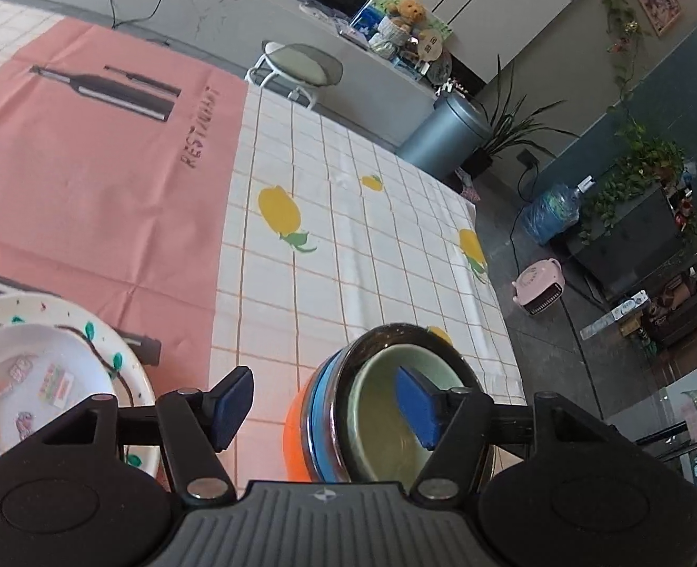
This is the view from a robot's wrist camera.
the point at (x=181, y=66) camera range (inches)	16
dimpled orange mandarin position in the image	No dimpled orange mandarin visible.
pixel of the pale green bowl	(x=388, y=424)
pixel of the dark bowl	(x=407, y=337)
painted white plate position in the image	(x=75, y=316)
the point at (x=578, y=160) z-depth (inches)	82
